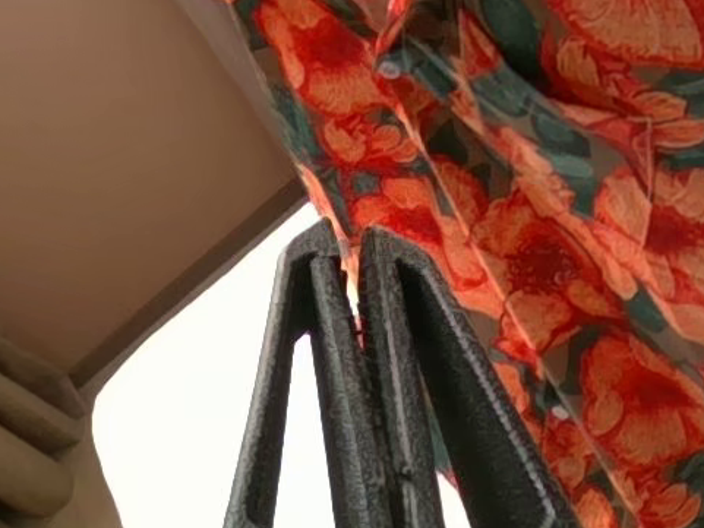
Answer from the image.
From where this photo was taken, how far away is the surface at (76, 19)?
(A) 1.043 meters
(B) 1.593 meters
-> B
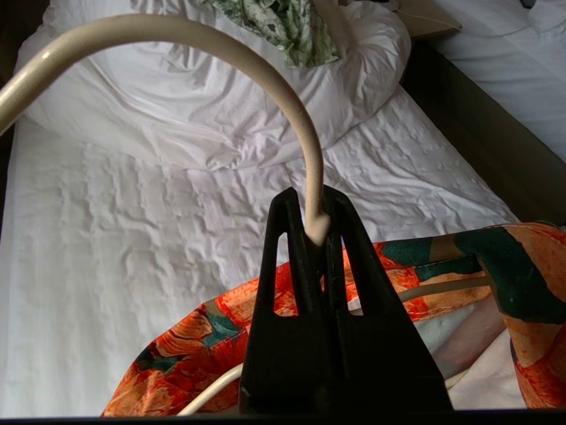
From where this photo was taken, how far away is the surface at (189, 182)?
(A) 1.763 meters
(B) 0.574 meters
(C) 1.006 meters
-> C
